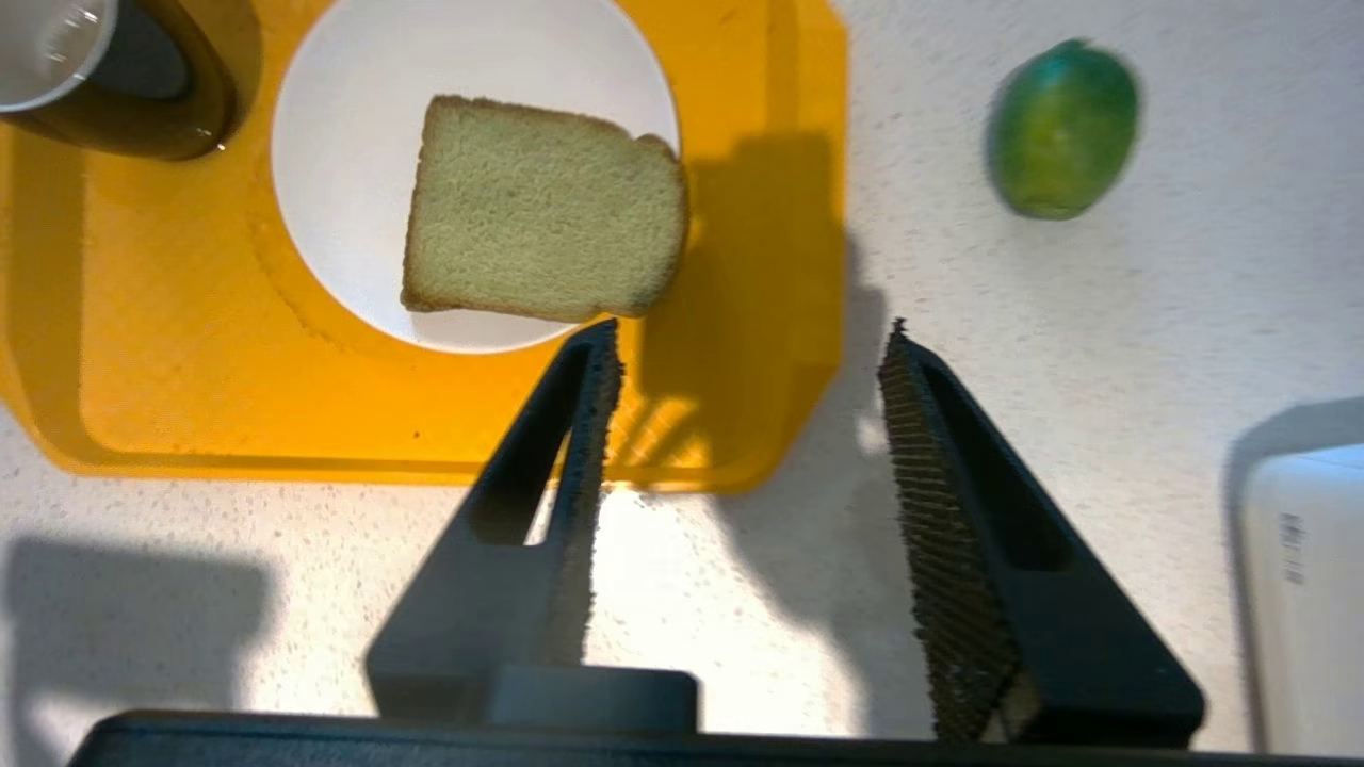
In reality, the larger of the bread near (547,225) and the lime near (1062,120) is the bread.
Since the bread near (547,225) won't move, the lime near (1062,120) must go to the left in the image to meet it.
